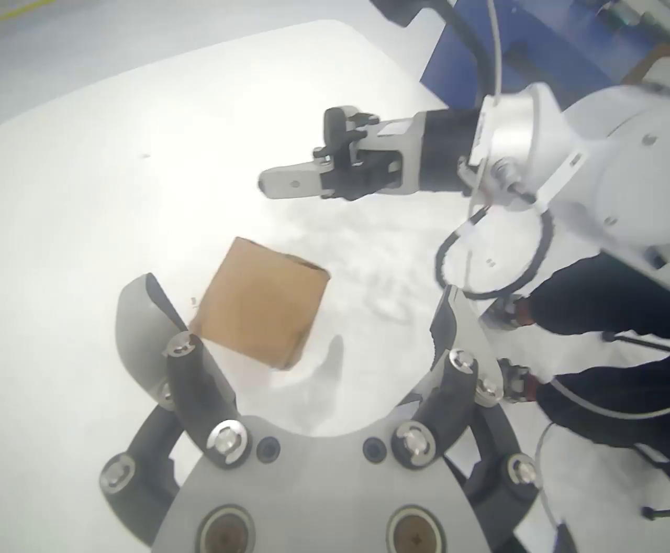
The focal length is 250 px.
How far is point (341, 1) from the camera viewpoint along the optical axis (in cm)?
187.1

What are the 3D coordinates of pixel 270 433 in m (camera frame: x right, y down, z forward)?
(-0.013, 0.039, 0.060)

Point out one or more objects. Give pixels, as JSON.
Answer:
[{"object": "carton", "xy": [261, 309]}]

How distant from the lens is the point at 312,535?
45 millimetres

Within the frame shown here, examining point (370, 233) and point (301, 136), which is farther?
point (301, 136)

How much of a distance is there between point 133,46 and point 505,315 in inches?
98.58

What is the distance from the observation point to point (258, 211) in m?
0.306

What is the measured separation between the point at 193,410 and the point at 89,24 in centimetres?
272.9

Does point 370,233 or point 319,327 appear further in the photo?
point 370,233

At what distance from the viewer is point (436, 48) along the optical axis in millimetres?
461

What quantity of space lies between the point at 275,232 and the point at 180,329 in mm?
224

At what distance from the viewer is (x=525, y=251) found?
354 mm

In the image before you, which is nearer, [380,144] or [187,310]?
[380,144]

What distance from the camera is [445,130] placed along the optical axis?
6.37 inches

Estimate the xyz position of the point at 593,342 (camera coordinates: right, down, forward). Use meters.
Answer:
(1.291, 0.317, 1.110)

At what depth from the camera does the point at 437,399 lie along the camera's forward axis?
0.072 metres

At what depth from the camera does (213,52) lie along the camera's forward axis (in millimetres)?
401

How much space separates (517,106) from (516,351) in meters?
1.209
